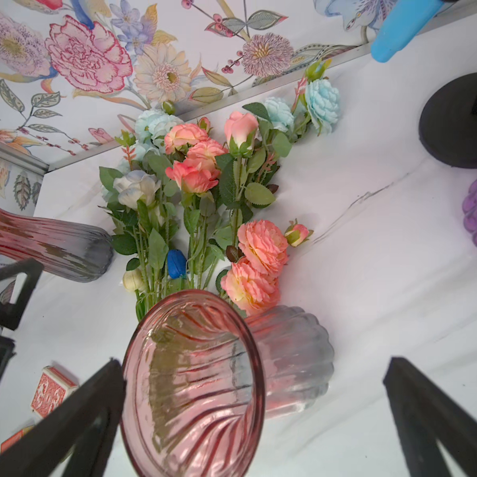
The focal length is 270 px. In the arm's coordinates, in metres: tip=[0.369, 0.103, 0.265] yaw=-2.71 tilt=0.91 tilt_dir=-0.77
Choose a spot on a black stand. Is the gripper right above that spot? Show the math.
Black stand: at (470, 133)
Where the gripper would land: (347, 352)
Offset right in the image ≈ 0.161 m
Offset up in the image ≈ 0.216 m
Image right, in the arm's axes = (cos(yaw), sin(yaw)) = (cos(-2.71), sin(-2.71)) = (-0.908, -0.418)
Image up, in the arm's axes = (-sin(yaw), cos(yaw)) = (0.418, -0.908)
Move = offset right × image right + offset up × image up = 0.161 × (-0.908, -0.418) + 0.216 × (0.418, -0.908) = (-0.056, -0.263) m
Goal = tip + move = (0.369, 0.103) + (-0.056, -0.263) = (0.313, -0.160) m
Length of the move = √((-0.056)² + (-0.263)²) = 0.269 m
Lined up (within 0.02 m)? 0.269 ≥ 0.02, so no
